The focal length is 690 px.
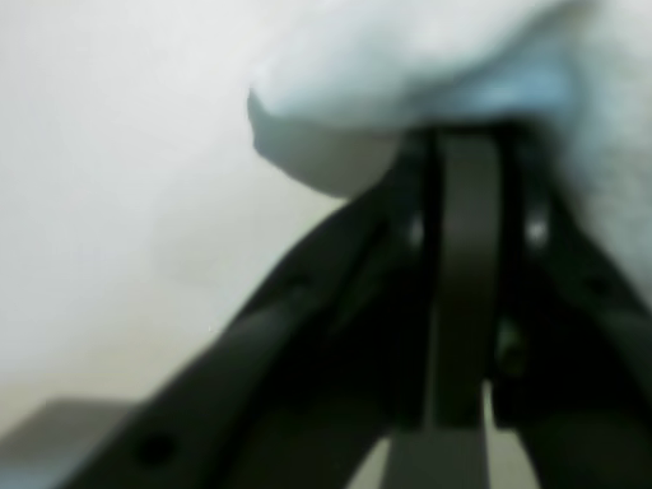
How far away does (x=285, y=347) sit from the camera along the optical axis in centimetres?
7.7

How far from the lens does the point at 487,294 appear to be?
93 millimetres

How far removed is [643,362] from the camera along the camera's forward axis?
0.225ft

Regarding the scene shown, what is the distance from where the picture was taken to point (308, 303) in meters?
0.084

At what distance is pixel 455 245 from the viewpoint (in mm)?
92

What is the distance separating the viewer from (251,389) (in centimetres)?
7.2

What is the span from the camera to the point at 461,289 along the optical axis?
9.3cm
